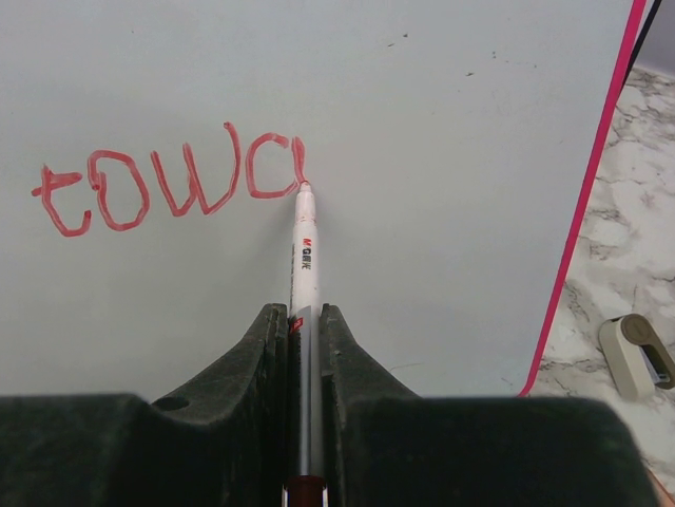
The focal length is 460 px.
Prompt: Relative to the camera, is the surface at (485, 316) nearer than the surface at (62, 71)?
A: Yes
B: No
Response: B

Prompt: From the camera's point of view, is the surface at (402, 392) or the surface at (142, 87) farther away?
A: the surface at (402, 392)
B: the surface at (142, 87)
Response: B

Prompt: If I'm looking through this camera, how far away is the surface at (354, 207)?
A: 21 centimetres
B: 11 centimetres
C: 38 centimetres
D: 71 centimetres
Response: A

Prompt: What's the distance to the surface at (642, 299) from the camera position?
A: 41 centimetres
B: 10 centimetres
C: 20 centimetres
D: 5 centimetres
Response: A

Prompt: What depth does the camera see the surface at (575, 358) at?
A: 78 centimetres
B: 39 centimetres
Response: B

